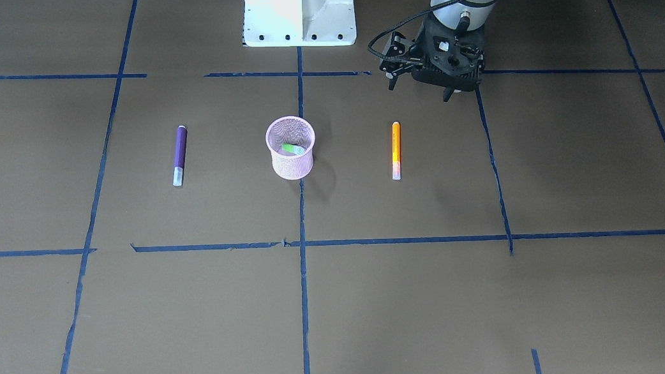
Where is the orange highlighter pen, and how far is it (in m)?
(396, 127), 0.941 m
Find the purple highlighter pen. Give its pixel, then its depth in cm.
(180, 142), 90.1 cm
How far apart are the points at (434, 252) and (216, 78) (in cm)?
59.8
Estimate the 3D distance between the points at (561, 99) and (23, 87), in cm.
119.1
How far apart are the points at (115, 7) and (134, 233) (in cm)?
58.8
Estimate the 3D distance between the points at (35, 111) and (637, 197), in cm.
126.2
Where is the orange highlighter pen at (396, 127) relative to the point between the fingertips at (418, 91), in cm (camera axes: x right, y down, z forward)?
-0.5, 2.7, 21.9
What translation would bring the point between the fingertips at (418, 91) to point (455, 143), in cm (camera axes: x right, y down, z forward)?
12.0, 6.2, 21.8
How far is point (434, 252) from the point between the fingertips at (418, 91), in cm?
30.9
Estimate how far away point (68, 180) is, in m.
0.866
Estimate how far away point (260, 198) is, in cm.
86.9
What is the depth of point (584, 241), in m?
0.859
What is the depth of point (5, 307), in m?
0.766
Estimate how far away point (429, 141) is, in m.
0.937
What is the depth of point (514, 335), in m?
0.781
